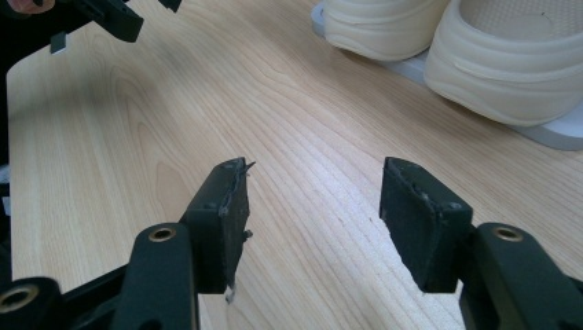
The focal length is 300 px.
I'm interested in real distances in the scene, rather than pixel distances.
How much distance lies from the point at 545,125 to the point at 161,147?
10.51 inches

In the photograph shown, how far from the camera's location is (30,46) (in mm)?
422

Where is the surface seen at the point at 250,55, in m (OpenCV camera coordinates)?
(-0.039, -0.107, 0.292)

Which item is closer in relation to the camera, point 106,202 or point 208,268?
point 208,268

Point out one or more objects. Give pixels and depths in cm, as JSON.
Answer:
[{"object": "cream slippers", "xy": [446, 41], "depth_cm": 16.5}]

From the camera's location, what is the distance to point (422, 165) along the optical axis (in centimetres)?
18.8

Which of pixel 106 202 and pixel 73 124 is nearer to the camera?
pixel 106 202

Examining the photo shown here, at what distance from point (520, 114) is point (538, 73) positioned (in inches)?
0.95

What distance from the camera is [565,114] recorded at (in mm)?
165

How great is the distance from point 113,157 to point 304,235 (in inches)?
7.28

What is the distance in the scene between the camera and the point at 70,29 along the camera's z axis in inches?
17.00

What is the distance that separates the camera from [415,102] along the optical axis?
0.709 ft

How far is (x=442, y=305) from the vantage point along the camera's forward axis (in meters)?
0.15

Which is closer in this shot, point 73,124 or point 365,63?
point 365,63

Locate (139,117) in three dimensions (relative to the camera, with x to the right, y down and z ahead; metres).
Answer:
(-0.142, -0.044, 0.279)

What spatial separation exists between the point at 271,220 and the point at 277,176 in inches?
1.28

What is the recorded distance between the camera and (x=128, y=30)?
0.20 m

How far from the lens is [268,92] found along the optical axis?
0.26 metres
